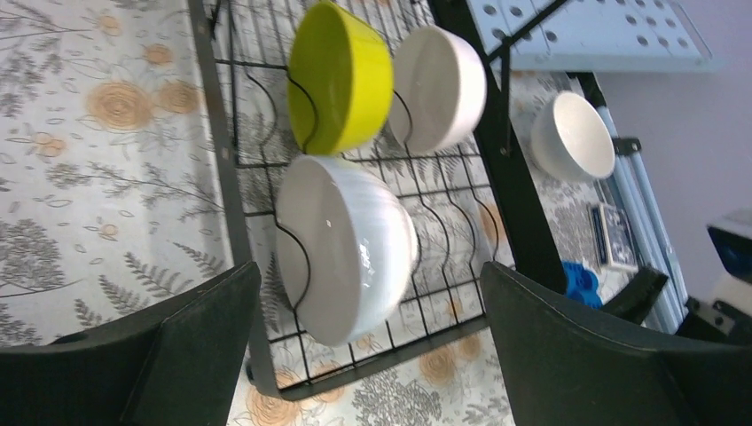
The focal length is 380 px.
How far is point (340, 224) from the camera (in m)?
0.203
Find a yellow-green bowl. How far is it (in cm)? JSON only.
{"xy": [340, 59], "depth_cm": 29.7}
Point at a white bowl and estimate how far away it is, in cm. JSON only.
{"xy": [340, 210], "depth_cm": 20.0}
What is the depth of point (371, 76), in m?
0.253
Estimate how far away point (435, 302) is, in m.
0.360
